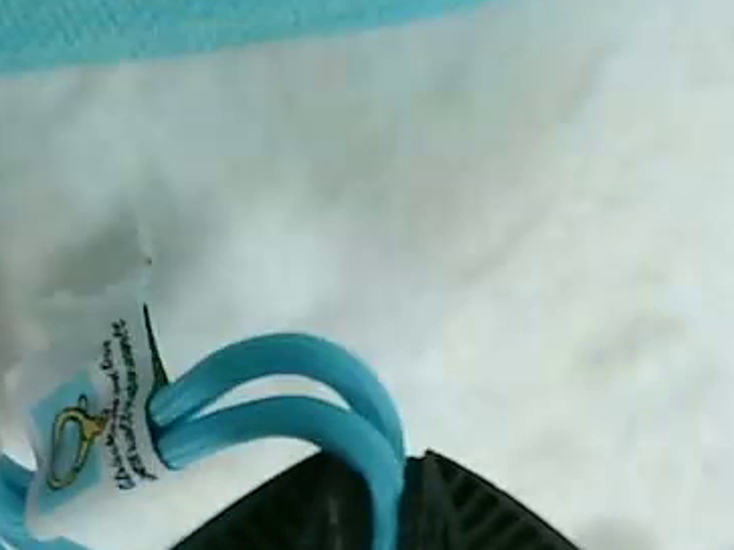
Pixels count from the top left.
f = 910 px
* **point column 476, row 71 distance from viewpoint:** 14.5 cm
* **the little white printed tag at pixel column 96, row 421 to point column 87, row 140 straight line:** 4.4 cm
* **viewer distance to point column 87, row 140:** 14.7 cm
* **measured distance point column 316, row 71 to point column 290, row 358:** 4.5 cm
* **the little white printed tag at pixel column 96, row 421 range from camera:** 13.7 cm
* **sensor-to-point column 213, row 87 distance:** 14.5 cm
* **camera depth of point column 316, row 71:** 14.5 cm
